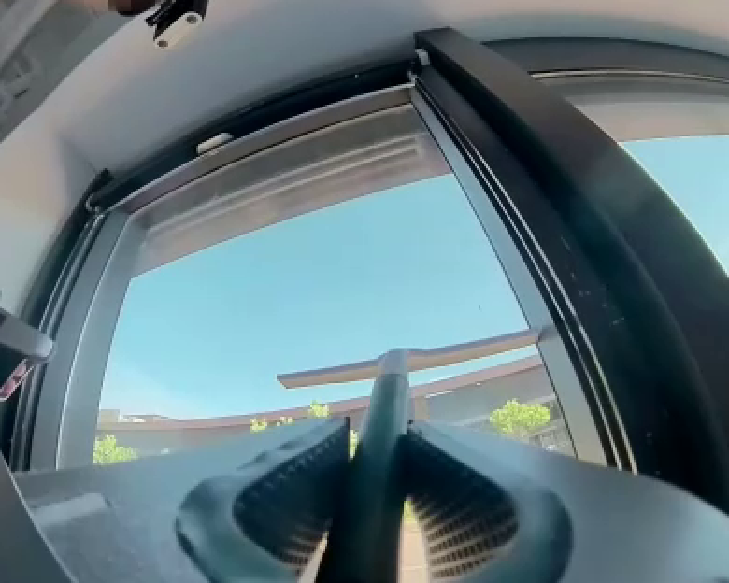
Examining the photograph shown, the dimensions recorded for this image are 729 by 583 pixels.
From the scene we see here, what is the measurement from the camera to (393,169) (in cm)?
44.1

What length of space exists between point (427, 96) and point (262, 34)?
0.352 m

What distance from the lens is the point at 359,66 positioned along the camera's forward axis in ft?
1.364

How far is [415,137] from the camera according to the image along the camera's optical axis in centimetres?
46.2

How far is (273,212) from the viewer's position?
489 mm

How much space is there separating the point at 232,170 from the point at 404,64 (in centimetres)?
41.1

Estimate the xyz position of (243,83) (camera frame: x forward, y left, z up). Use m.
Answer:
(0.494, 0.256, 0.435)

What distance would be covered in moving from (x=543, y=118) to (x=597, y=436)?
284 mm

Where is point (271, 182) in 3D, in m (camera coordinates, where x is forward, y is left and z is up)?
(0.530, 0.184, 0.216)

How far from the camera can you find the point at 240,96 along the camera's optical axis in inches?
20.31

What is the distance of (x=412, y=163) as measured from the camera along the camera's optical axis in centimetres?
43.4

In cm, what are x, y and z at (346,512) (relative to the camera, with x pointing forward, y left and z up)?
(7.9, 0.6, -7.2)

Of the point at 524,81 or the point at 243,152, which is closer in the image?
the point at 524,81

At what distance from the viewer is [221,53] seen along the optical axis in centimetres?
43.3

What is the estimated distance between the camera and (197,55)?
42.4cm

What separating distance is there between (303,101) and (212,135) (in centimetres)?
18.3

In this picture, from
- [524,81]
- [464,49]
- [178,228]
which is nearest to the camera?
[524,81]

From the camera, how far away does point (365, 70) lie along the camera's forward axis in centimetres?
40.5

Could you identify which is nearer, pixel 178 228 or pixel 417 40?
pixel 417 40

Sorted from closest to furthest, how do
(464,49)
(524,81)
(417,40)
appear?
(524,81)
(464,49)
(417,40)

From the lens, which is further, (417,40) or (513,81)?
(417,40)

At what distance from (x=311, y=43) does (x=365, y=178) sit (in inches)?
12.46

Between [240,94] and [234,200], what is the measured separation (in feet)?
0.780
